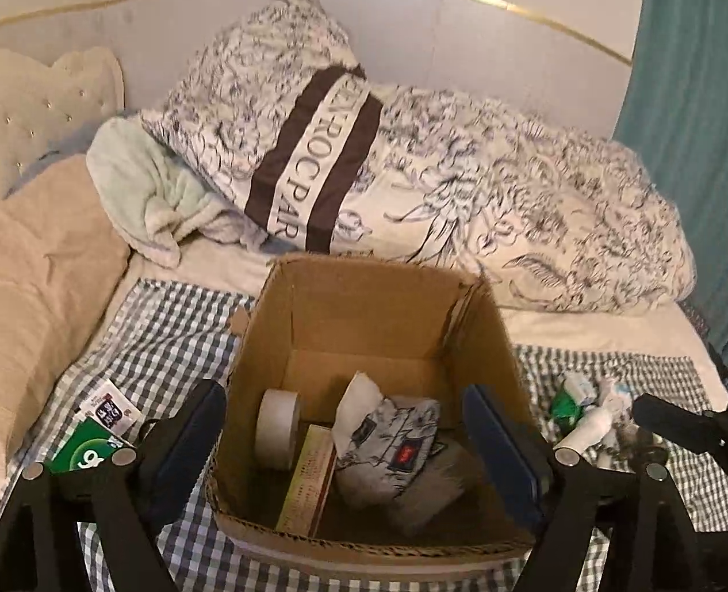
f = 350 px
- what's the gap in depth from the white tape roll near (277, 428) to the floral pillow near (311, 125)
A: 6.5 inches
B: 10.5 inches
- A
- Of the patterned packet near (386, 449) and the spot at pixel (372, 38), is the latter farther from the camera?
A: No
B: Yes
- B
- Say how far the white tape roll near (277, 428) is from the floral pillow near (311, 125).
A: 139.4 inches
B: 15.4 inches
C: 66.9 inches
D: 32.1 inches
- B
- How far from the camera would you say the green packet near (84, 454) is?
A: 21.3 inches
B: 8.5 inches
C: 13.5 inches
- B
- Range to the small card near (107, 408)?
A: 22.2 inches
B: 39.6 inches
C: 12.4 inches
- C
- the long brown-and-green carton near (309, 477) further from lens than the pale green towel near (145, 190)
A: No
B: Yes
- A
- Report the depth value at the open cardboard box near (375, 310).
A: 15.8 inches
B: 8.9 inches
- A
